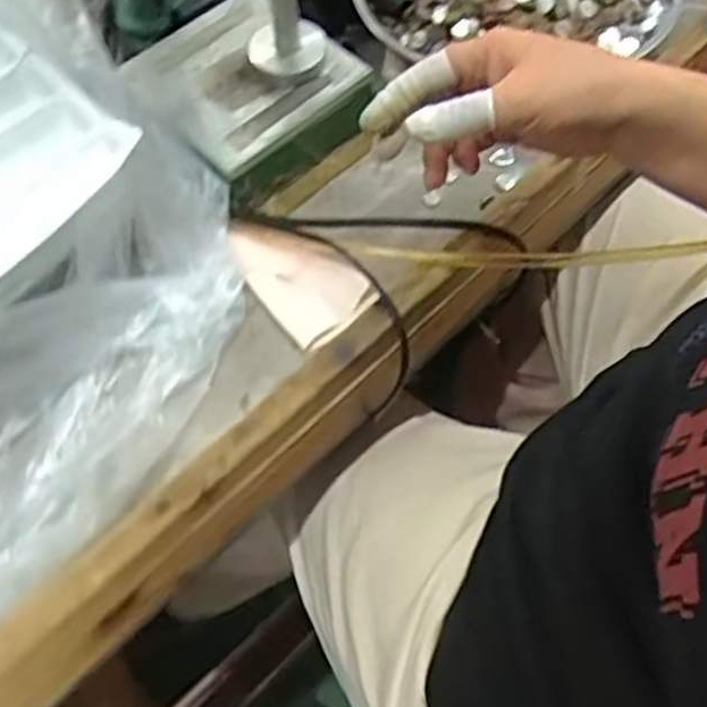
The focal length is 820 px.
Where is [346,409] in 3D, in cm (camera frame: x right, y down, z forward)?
(-0.4, 3.3, 49.1)

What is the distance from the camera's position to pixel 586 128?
405 mm

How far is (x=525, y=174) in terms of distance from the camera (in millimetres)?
526

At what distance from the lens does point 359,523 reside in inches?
20.69

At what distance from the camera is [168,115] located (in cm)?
50.1

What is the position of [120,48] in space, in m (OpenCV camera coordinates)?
(-0.160, -0.210, 0.553)

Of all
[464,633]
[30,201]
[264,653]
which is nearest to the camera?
[30,201]

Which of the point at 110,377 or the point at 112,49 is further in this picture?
the point at 112,49

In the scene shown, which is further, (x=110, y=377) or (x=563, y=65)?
(x=110, y=377)

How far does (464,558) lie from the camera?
1.550 feet

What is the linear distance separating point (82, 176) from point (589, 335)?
0.38 m

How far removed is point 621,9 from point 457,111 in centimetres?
24.2

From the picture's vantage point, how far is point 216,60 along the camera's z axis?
526 mm

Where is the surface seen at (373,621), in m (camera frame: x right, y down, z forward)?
(0.012, 0.157, 0.488)

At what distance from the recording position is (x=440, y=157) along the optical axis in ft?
1.48

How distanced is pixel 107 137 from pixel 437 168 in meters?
0.17

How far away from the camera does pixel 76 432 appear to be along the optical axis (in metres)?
0.45

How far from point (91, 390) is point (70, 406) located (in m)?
0.01

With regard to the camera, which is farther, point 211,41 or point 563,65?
point 211,41

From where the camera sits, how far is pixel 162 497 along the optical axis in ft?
1.34

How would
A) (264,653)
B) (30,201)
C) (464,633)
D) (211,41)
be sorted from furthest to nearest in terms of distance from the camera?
(264,653) → (211,41) → (464,633) → (30,201)

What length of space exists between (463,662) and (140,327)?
0.25 m

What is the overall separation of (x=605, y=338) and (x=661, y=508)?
350 mm
